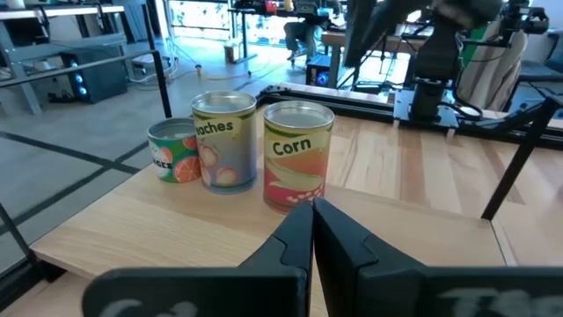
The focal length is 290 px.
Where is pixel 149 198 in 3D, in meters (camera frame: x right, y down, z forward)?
(-0.148, 0.041, 0.313)

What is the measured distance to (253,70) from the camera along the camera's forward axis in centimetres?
385.6

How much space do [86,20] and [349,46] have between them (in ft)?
13.054

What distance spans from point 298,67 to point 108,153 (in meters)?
2.765

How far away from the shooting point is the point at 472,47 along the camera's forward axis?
1.831 meters

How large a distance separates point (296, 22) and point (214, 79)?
1.231 meters

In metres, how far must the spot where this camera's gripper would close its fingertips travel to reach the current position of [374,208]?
0.224

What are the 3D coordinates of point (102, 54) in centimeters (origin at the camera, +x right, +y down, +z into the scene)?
(-193.3, -114.1, 299.7)

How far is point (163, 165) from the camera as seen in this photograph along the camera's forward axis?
32.7 centimetres

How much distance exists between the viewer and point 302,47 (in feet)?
12.175

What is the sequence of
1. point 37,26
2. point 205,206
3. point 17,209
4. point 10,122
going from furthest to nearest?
point 37,26
point 10,122
point 17,209
point 205,206

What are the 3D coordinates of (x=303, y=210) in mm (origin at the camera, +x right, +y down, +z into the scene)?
(6, 16, 93)

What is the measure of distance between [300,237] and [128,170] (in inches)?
83.05

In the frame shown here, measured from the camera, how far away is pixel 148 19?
11.808ft

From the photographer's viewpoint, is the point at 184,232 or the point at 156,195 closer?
the point at 184,232

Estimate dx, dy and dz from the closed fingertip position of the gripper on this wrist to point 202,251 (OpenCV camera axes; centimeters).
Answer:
(-8.3, 6.1, 14.3)

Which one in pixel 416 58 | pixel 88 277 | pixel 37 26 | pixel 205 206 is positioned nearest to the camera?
pixel 88 277

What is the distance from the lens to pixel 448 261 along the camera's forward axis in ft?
0.824

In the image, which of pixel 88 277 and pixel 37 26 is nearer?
pixel 88 277

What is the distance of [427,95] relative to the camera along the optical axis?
585 millimetres

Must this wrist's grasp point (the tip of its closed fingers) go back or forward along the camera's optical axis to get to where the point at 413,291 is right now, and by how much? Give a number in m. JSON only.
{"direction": "back", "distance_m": 0.071}

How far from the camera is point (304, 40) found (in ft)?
11.560

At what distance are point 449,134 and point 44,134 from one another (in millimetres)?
2912

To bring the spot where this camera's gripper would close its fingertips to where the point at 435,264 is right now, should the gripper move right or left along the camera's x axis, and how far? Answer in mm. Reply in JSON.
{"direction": "right", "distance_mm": 122}

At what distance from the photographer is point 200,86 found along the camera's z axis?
3322 millimetres

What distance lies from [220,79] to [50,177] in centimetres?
218.5

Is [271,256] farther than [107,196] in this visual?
No
